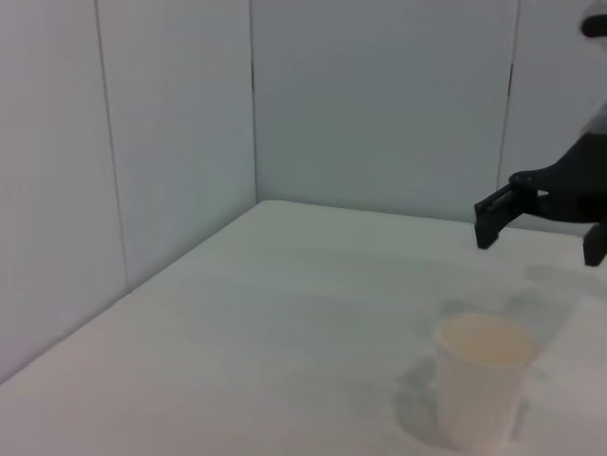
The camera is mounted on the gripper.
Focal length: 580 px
[INFO] pixel of the paper cup: [483, 389]
[INFO] depth of the point at [211, 110]: 830 mm.
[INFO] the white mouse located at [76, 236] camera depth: No white mouse in view.
